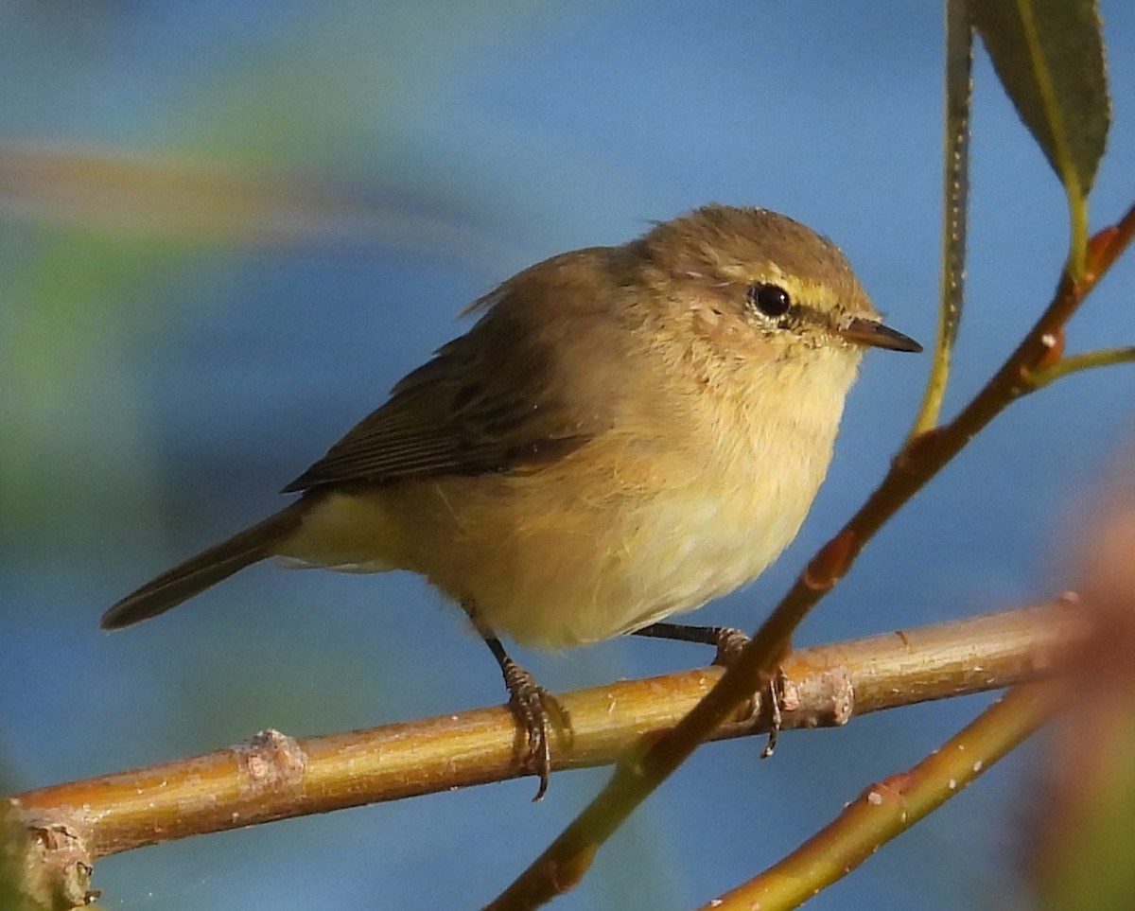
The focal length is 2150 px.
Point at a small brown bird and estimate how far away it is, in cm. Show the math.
Location: (590, 443)
Edge pixels: (102, 625), (868, 301)
Size in pixels = √((868 - 102)² + (625 - 301)²) = 832 px
Real size ≈ 10.6 cm
Depth = focal length × real size / size in pixels = 2150 × 10.6 / 832 = 27.4 cm
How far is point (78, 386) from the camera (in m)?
0.22
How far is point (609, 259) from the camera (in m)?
0.31
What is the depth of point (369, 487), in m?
0.29
